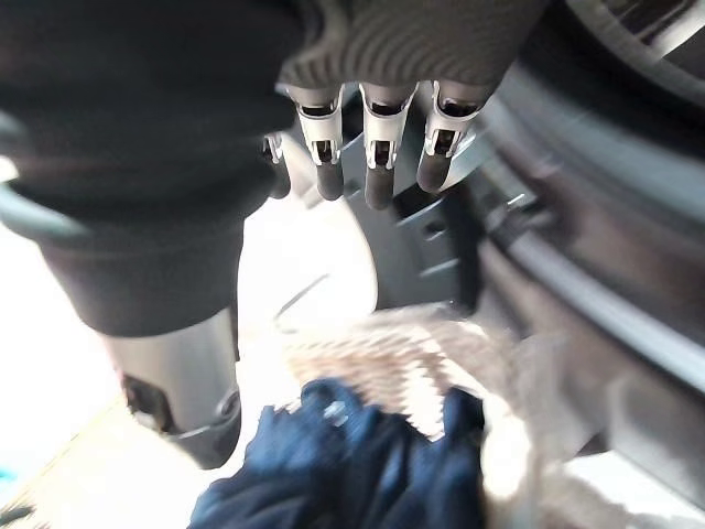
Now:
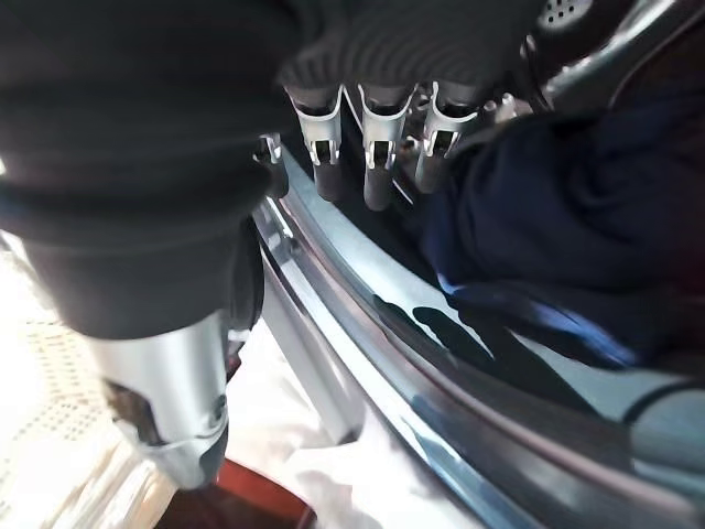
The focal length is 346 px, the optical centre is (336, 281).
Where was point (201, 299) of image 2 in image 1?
on the gripper
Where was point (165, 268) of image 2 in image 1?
on the gripper
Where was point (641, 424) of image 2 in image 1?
out of view
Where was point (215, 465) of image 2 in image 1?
on the gripper
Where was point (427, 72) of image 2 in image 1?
on the gripper
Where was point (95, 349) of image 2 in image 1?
on the gripper
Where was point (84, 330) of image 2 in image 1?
on the gripper
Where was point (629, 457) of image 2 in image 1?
out of view
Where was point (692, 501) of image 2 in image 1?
out of view
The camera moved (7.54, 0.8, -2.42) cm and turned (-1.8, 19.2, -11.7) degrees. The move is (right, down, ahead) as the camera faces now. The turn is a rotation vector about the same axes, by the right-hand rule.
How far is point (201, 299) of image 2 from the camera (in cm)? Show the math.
Same point in image 1: it moves with the camera, so can't triangulate
Estimated depth: about 7.0 cm
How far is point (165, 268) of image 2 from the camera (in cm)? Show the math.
Same point in image 1: it moves with the camera, so can't triangulate
Estimated depth: about 6.2 cm
